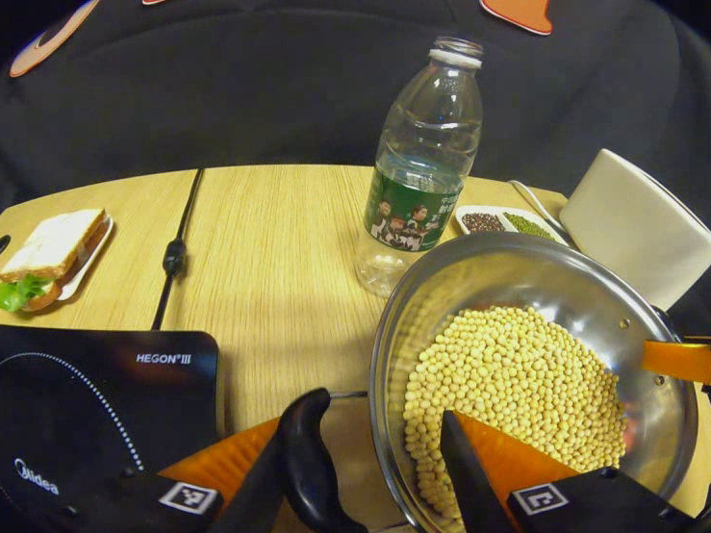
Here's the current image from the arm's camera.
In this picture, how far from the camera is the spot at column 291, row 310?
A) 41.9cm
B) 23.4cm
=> B
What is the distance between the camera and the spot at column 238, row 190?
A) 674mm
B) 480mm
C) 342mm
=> C
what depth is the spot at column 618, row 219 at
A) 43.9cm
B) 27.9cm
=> B
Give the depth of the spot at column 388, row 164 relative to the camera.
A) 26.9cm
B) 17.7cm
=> B
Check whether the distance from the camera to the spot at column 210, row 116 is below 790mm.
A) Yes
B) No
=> A
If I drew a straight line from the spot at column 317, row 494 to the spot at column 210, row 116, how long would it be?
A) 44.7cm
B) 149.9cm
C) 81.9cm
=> A
